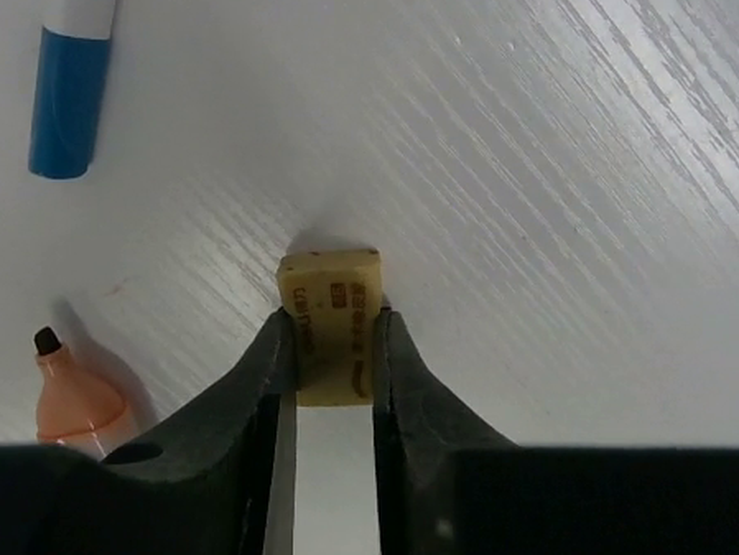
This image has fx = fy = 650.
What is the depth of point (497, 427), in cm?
15.9
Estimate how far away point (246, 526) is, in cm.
6.8
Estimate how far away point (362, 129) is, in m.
0.134
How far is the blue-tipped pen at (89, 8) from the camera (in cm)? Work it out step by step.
Real size ≈ 1.3 cm
Edges: (48, 1), (118, 13)
Size in the image = √((118 − 48)² + (13 − 1)²) = 71 px
Distance from the camera = focal length × real size / size in the image = 650 × 1.3 / 71 = 11.9 cm
